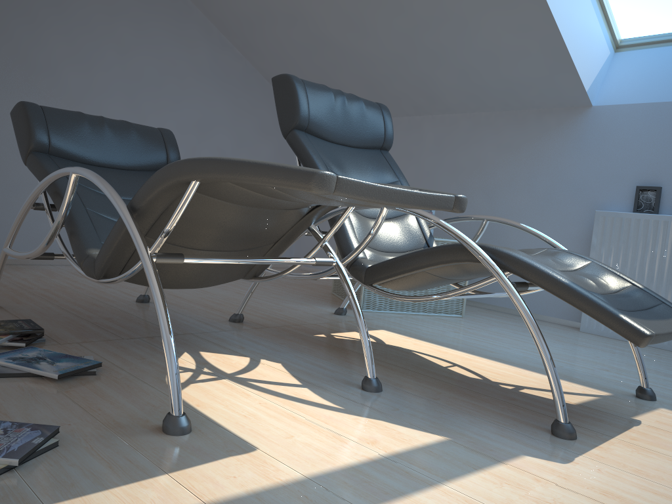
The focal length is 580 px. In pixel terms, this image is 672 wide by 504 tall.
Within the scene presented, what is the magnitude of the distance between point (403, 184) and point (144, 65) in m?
2.74

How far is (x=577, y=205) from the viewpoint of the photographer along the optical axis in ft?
13.0

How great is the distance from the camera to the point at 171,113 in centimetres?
490

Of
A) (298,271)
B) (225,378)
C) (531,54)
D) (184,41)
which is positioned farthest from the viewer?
(298,271)

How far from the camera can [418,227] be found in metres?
2.96

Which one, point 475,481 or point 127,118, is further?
point 127,118

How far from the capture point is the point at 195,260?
1.75 metres

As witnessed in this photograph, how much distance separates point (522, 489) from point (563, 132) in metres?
3.24

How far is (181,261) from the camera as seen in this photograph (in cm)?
171

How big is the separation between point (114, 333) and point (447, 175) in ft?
10.1

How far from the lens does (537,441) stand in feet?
5.58

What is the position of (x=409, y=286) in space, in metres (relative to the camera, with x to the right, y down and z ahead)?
(0.32, 0.15, 2.52)

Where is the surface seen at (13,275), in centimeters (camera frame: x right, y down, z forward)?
(-204, 15, 369)

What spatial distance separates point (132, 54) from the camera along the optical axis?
4606mm

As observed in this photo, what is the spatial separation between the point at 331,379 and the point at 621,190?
8.67ft

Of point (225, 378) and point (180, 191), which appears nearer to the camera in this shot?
point (180, 191)

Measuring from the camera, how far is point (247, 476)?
1.29 meters

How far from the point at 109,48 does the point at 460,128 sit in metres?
2.80

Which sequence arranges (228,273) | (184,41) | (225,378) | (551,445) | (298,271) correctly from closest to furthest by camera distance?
(551,445), (225,378), (228,273), (184,41), (298,271)

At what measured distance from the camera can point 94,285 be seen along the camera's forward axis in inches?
144

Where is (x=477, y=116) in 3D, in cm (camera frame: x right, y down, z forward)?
(110, -106, 455)

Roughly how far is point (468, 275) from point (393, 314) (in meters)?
1.43

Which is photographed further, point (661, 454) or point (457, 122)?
point (457, 122)
